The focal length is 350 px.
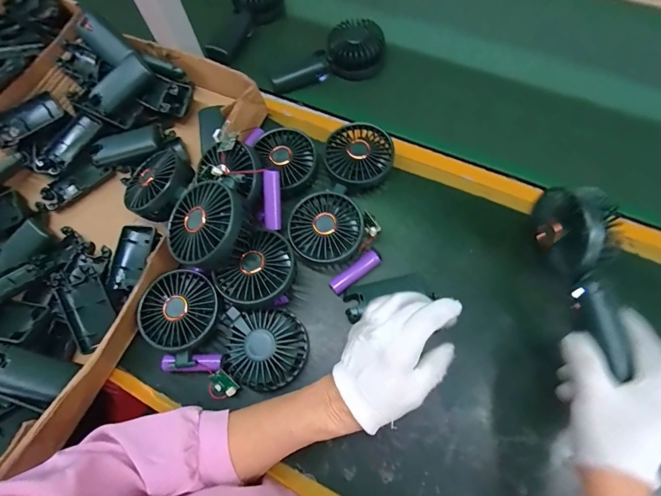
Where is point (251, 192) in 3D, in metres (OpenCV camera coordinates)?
(-0.087, -0.061, 0.381)

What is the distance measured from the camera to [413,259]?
421 mm

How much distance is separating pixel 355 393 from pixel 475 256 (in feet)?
0.743

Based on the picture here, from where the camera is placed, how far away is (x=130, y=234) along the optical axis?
426 millimetres

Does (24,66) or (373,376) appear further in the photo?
(24,66)

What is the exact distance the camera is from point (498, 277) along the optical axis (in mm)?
404

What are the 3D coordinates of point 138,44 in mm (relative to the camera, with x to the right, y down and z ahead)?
(-272, -287, 487)

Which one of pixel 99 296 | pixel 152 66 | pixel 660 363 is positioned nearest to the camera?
pixel 660 363

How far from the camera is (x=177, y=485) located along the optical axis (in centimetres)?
28.3

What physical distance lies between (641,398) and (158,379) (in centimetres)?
44.8

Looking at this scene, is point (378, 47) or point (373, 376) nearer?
point (373, 376)

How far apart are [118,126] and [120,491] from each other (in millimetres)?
423

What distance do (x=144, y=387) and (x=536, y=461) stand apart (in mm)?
421

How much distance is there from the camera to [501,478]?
1.118 ft

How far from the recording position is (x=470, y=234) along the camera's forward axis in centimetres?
42.9

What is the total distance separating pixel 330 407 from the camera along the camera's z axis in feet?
0.987

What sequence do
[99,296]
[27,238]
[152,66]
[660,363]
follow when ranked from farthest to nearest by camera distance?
[152,66], [27,238], [99,296], [660,363]

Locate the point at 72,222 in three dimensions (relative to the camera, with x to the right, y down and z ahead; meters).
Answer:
(-0.356, -0.035, 0.476)

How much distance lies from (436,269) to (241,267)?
0.743 ft

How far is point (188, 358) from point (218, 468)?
4.62 inches

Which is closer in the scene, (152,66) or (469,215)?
(469,215)

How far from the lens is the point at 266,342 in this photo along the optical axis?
0.354m

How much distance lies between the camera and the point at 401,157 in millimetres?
456
